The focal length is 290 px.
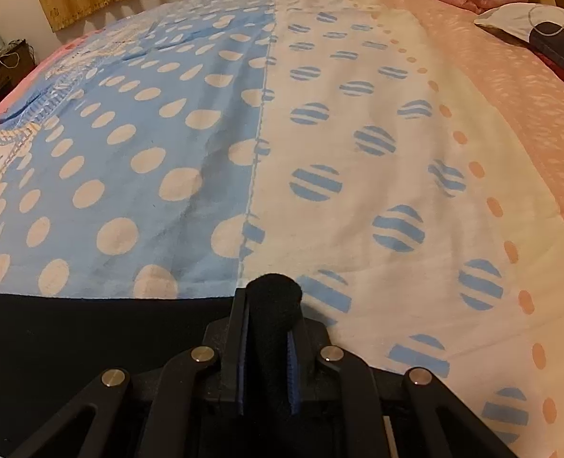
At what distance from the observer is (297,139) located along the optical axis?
0.197m

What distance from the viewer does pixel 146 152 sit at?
0.696 ft

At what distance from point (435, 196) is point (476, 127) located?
9.3 centimetres

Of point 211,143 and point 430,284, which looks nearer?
point 430,284

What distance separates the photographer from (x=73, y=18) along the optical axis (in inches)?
48.49

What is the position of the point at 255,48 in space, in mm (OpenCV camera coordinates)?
(-29, -221, 306)

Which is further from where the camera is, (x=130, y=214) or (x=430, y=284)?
(x=130, y=214)

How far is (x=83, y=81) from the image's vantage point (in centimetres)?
38.7

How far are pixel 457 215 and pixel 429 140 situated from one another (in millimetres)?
65

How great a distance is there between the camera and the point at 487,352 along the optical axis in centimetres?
10.3

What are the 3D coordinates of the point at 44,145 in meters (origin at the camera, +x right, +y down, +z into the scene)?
(-0.301, -0.106, 0.268)

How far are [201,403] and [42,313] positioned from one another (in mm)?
150

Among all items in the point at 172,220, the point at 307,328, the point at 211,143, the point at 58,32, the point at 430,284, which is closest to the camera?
the point at 307,328

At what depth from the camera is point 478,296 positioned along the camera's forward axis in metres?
0.120

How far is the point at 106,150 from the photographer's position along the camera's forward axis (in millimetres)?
226

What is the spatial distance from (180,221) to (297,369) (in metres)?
0.123

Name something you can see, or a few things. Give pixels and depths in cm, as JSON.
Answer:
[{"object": "bed", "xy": [354, 179], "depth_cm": 17.1}]

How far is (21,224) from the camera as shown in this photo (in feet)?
0.623
